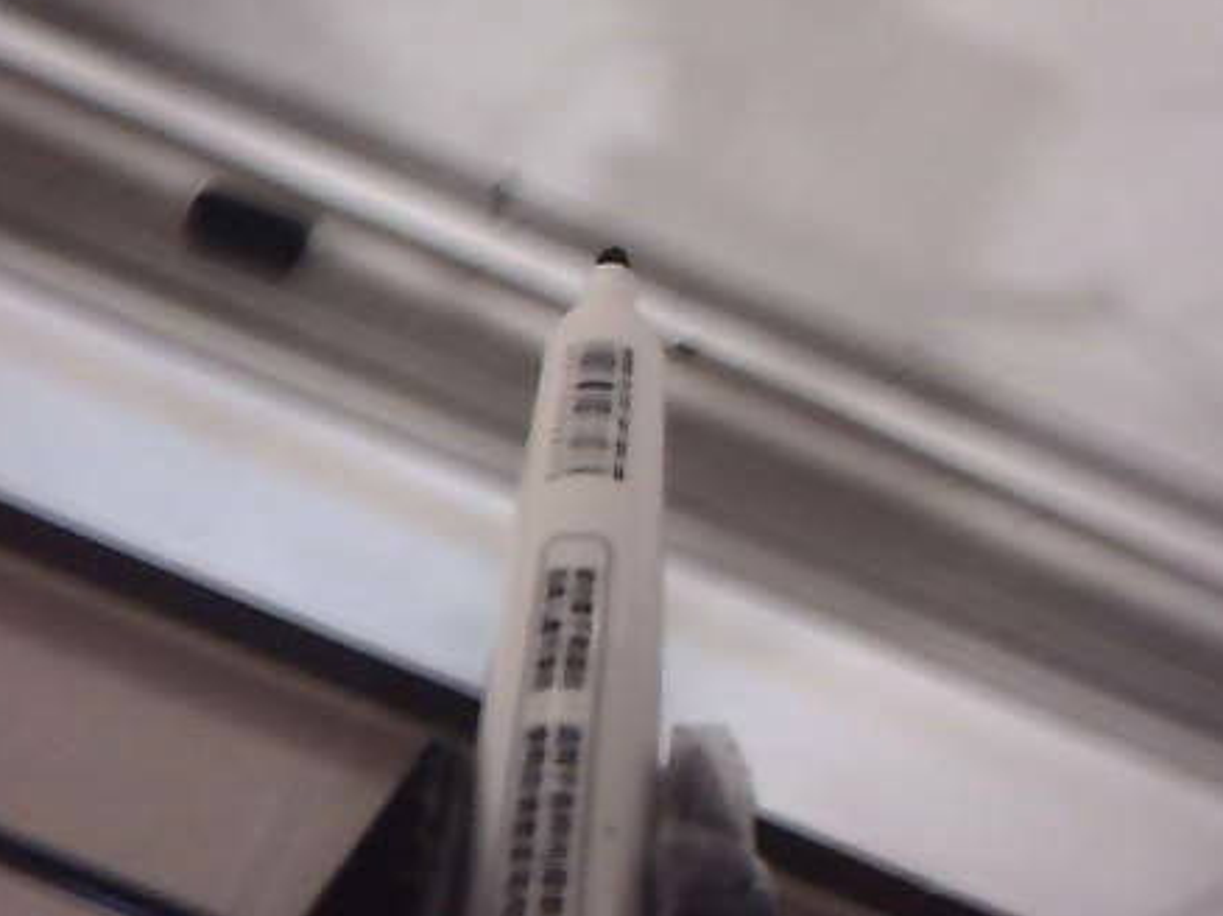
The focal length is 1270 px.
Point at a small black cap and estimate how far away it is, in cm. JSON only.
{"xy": [244, 224], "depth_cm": 37.9}
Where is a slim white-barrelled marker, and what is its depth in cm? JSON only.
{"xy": [576, 573], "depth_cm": 11.1}
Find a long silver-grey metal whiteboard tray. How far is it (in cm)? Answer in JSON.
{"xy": [936, 515], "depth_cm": 39.9}
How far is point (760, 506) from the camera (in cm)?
38.0
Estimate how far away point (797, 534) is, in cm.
37.7
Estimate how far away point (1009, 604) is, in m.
0.384
